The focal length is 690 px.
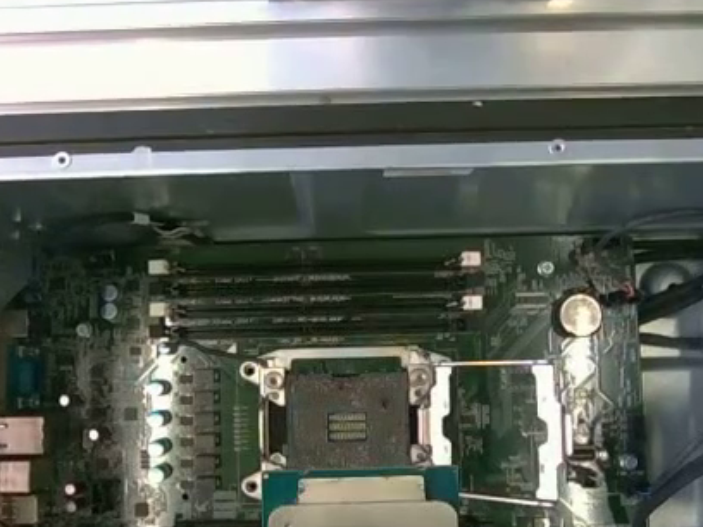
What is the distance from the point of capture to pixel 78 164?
0.190 m

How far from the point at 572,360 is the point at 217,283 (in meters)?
0.177

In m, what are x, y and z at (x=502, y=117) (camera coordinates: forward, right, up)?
(0.194, 0.041, 0.040)

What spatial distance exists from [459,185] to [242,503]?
0.182 meters

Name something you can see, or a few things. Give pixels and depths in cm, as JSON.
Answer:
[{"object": "green circuit board", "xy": [85, 391], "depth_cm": 32.5}]

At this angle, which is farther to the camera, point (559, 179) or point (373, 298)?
point (373, 298)

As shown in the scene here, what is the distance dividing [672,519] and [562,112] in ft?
0.795

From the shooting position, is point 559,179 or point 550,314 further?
point 550,314

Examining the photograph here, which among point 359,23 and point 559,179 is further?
point 359,23

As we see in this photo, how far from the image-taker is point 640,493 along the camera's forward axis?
31.7 centimetres

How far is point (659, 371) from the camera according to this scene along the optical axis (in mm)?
348

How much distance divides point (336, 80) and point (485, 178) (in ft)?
0.496

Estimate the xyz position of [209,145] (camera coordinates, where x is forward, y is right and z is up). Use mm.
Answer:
(191, -40, 33)

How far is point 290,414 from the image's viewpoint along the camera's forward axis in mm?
323

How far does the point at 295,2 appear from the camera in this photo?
0.375 metres

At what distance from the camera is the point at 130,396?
32.5 cm

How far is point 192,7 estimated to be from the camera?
1.221ft

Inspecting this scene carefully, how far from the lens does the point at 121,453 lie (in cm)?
32.1
